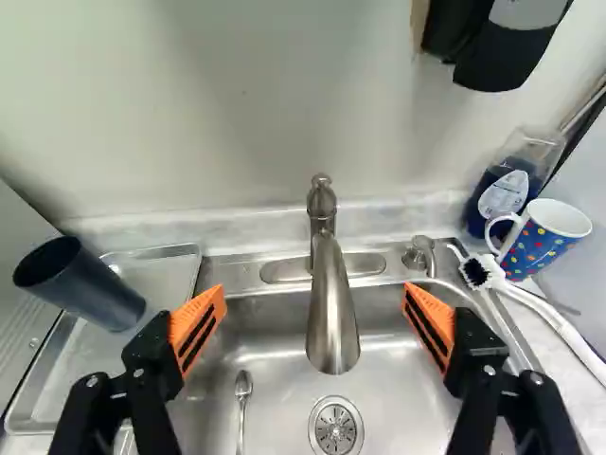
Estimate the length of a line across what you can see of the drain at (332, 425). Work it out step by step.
Physical span ≈ 11.5 cm
Edges: (308, 425), (363, 425)
Span in the image = 363 - 308 = 55 px
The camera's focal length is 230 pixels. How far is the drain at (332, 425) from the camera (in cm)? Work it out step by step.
Distance from the camera = focal length · physical span / span in the image = 230 · 11.5 / 55 = 48.1 cm
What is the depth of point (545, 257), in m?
0.365
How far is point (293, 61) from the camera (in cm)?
30.4
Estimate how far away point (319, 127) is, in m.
0.370
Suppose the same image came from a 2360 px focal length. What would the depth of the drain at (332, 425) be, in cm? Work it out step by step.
Distance from the camera = focal length · physical span / span in the image = 2360 · 11.5 / 55 = 493.5 cm
